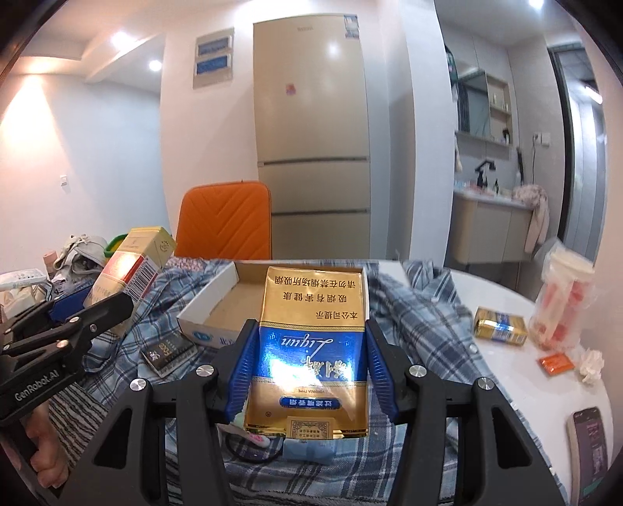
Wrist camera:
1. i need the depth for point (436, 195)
Approx. 110.0cm.
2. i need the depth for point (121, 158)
Approx. 205.5cm.
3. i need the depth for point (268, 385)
Approx. 9.5cm.
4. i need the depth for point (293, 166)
Approx. 101.6cm.
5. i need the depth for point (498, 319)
Approx. 25.8cm.
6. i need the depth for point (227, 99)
Approx. 129.7cm.
